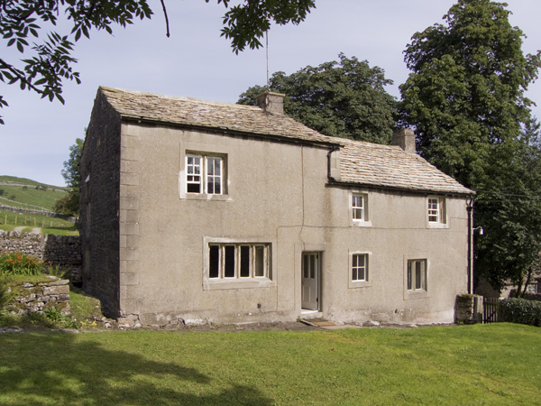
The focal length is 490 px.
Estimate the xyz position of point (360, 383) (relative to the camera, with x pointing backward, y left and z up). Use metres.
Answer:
(-9.11, -1.67, -3.37)

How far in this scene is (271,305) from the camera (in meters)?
16.0

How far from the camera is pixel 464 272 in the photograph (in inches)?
889

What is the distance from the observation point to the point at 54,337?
10906 millimetres

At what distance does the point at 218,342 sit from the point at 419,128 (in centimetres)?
2427

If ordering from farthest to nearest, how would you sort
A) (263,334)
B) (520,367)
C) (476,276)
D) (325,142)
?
(476,276)
(325,142)
(263,334)
(520,367)

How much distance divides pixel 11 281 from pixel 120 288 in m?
2.86

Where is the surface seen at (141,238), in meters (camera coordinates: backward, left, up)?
(-13.90, 3.68, -1.01)

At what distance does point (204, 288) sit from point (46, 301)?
4370 millimetres

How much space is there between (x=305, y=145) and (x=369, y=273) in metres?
5.53

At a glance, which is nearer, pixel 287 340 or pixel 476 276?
pixel 287 340

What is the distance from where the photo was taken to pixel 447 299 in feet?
71.4

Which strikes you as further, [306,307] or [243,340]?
[306,307]

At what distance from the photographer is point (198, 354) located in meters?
10.6

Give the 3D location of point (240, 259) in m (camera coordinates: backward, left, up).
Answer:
(-15.72, 0.97, -1.81)

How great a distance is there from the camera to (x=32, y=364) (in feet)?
27.6

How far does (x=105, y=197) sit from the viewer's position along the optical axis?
15.6 m

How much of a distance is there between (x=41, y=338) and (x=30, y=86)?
7520mm

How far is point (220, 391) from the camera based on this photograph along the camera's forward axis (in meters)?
8.05

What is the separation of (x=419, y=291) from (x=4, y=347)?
15911 millimetres

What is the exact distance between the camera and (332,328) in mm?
15297

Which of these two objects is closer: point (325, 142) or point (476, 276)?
point (325, 142)

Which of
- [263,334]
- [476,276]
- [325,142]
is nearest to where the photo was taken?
[263,334]
